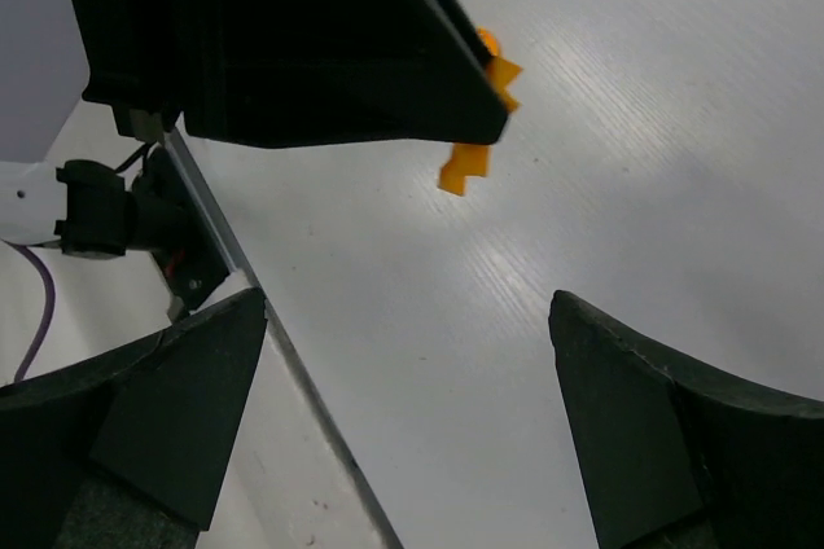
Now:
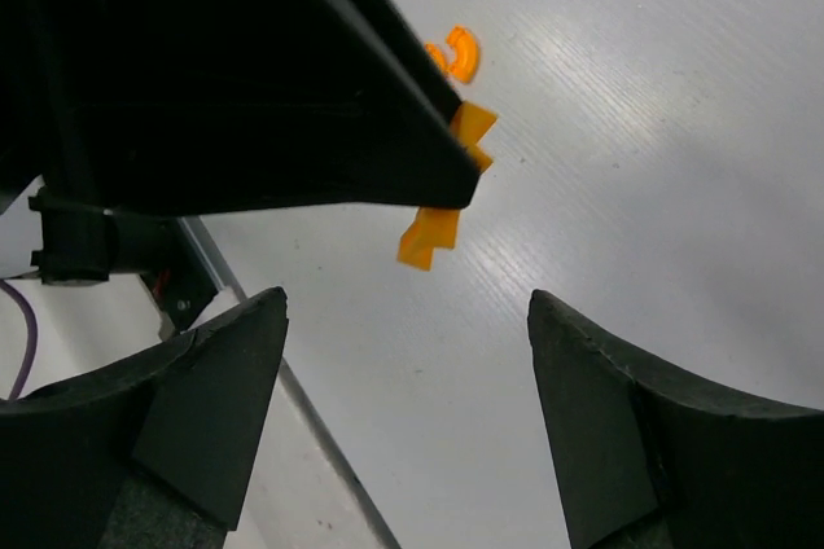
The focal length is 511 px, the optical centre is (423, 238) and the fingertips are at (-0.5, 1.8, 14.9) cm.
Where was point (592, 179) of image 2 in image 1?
[602, 181]
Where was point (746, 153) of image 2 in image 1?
[753, 164]
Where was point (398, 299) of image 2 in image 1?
[406, 287]
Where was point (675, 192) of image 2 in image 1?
[682, 198]
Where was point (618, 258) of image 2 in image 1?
[624, 258]
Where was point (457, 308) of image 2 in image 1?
[464, 300]
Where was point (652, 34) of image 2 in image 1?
[667, 46]
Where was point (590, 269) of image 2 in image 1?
[596, 268]
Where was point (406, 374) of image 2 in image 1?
[410, 361]
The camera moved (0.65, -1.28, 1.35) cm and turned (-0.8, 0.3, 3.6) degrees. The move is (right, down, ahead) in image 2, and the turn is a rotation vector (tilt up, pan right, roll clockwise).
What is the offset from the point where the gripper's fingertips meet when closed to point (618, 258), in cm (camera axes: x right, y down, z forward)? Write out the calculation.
Match in image 1: (624, 258)
Lens distortion: small
With the camera's turn undone = (624, 258) rotated by (0.8, -0.3, -3.6) degrees = (621, 238)
Disparity in y = 238 - 258 = -20 px
Pixels from centre = 238 - 238 = 0 px
Depth = (focal length * move down - pixels from centre * move ahead) / disparity = (511 * (-1.28) - 0 * 1.35) / (-20) = (-654.08 - 0) / (-20) = -654.08 / (-20) = 32.7 cm
Right of the camera = (x - centre x) * depth / focal length = (618 - 423) * 32.7 / 511 = 12.5 cm
Down from the camera = (y - centre y) * depth / focal length = (258 - 238) * 32.7 / 511 = 1.3 cm
From the fingertips = (right, down, depth) - fingertips = (12.5, 1.3, 32.7) - (-0.5, 1.8, 14.9) = (13.0, -0.5, 17.8) cm
Between the fingers? no
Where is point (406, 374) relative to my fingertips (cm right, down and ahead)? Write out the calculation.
Match in image 1: (410, 361)
Lens distortion: small
With the camera's turn undone = (410, 361) rotated by (0.8, -0.3, -3.6) degrees = (415, 354)
Disparity in y = 354 - 374 = -20 px
Pixels from centre = 354 - 238 = 116 px
Depth = (focal length * move down - pixels from centre * move ahead) / disparity = (511 * (-1.28) - 116 * 1.35) / (-20) = (-654.08 - 156.6) / (-20) = -810.68 / (-20) = 40.5 cm
Right of the camera = (x - centre x) * depth / focal length = (406 - 423) * 40.5 / 511 = -1.3 cm
Down from the camera = (y - centre y) * depth / focal length = (374 - 238) * 40.5 / 511 = 10.8 cm
From the fingertips = (right, down, depth) - fingertips = (-1.3, 10.8, 40.5) - (-0.5, 1.8, 14.9) = (-0.8, 9.0, 25.6) cm
Between the fingers? no
